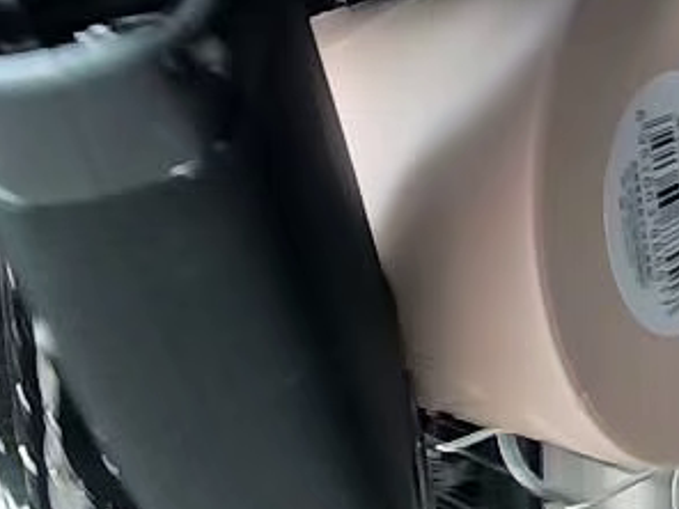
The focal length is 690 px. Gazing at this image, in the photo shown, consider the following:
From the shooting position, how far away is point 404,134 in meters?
0.084

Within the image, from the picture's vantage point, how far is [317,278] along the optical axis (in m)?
0.063

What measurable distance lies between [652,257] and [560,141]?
2.2cm

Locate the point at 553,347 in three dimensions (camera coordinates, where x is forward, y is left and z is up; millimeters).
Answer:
(75, -24, -10)

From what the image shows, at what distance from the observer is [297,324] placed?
0.207 feet

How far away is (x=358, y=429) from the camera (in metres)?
0.071

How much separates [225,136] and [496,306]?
0.125 feet

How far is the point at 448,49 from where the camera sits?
81mm

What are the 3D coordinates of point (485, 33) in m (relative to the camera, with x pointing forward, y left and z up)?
(0.078, -0.017, 0.026)

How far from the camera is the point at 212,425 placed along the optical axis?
0.220 feet

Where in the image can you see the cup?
(602,205)

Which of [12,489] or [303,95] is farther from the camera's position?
[12,489]

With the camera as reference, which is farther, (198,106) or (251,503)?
(251,503)

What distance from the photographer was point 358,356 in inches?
2.71

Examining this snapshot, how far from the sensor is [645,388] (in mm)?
84

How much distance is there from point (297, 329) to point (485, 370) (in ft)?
0.094

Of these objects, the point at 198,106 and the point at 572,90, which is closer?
the point at 198,106

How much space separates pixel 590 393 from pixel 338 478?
0.031m
